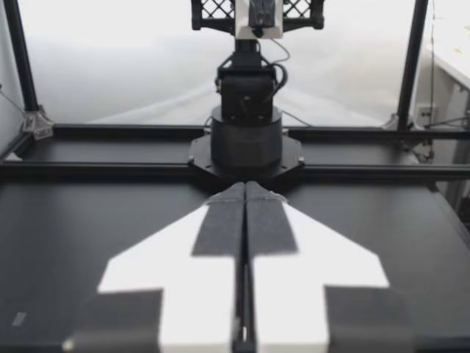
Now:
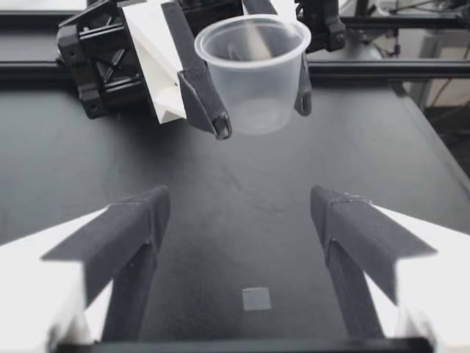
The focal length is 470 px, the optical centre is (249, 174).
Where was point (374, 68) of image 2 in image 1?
[412, 170]
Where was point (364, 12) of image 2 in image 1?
[405, 127]
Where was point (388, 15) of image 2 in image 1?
[423, 129]
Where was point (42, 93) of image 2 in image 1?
[177, 184]
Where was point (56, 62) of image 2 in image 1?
[185, 163]
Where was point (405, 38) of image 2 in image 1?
[438, 146]
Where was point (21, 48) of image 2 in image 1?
[156, 151]
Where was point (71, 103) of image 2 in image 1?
[197, 192]
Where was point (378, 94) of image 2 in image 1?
[415, 190]
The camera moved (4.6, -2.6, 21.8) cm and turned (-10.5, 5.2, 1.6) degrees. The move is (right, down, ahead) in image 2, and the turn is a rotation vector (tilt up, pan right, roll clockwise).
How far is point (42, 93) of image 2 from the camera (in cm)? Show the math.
Match in image 1: (177, 184)
Lens distortion: small
Without the rotation = (177, 184) rotated by (10.5, -5.2, -1.6) degrees = (130, 99)
Parallax in x = 130 - 42 = 88 px
Pixels from centre = 130 - 249 = -119 px
Depth = (focal length * move right - pixels from centre * move ahead) / parallax = (470 * 4.6 - (-119) * 21.8) / 88 = (2162 - (-2594.2)) / 88 = 4756.2 / 88 = 54.0 cm
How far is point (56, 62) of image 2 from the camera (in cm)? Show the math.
Match in image 1: (185, 163)
Lens distortion: small
Without the rotation = (185, 163) rotated by (10.5, -5.2, -1.6) degrees = (137, 77)
Parallax in x = 137 - 56 = 81 px
Pixels from centre = 137 - 249 = -112 px
Depth = (focal length * move right - pixels from centre * move ahead) / parallax = (470 * 4.6 - (-112) * 21.8) / 81 = (2162 - (-2441.6)) / 81 = 4603.6 / 81 = 56.8 cm
